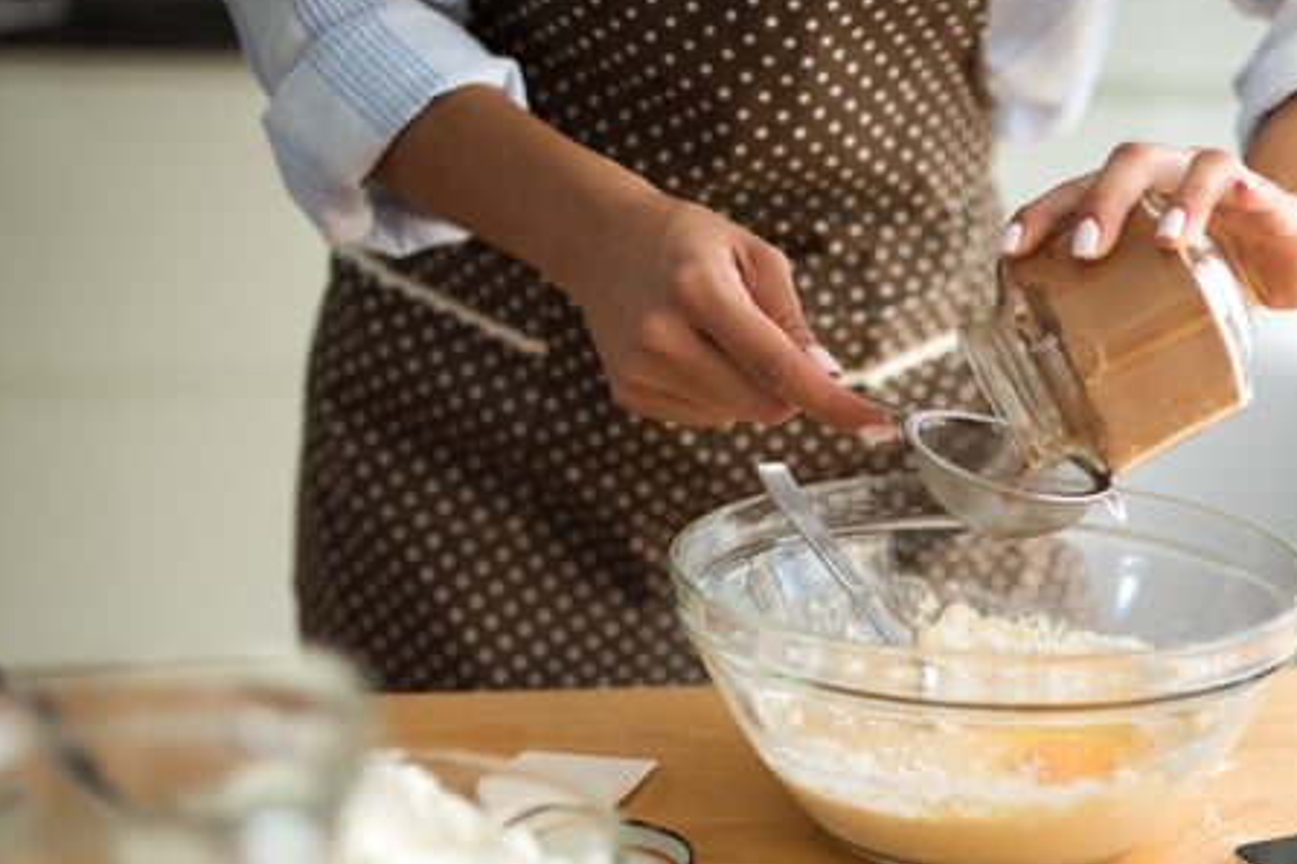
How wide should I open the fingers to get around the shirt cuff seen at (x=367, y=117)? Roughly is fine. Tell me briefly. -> 0.1m or so.
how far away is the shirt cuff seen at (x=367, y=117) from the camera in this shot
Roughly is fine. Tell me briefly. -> 1.2m or so.
